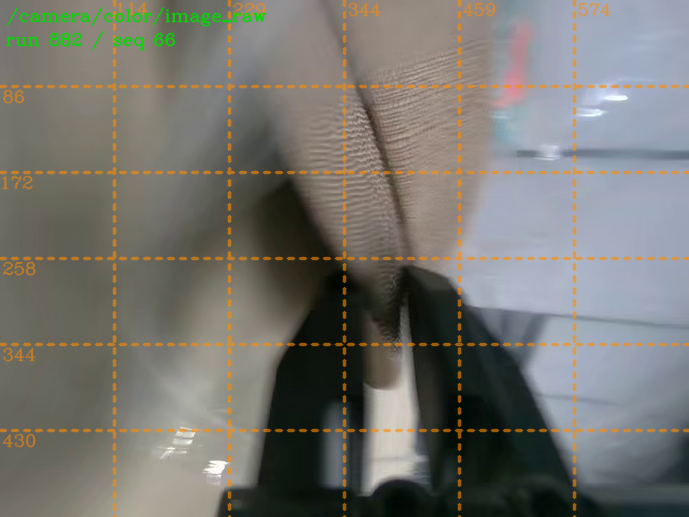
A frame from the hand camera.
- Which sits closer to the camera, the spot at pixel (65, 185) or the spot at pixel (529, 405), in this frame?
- The spot at pixel (529, 405)
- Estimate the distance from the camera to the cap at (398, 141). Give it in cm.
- Approximately 8.6 cm
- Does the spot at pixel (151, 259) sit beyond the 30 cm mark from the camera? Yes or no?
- No
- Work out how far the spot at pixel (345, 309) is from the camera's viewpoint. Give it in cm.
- Approximately 7.7 cm
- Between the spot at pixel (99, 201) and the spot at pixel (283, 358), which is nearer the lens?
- The spot at pixel (283, 358)
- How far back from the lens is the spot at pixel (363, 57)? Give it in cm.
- Approximately 8.4 cm
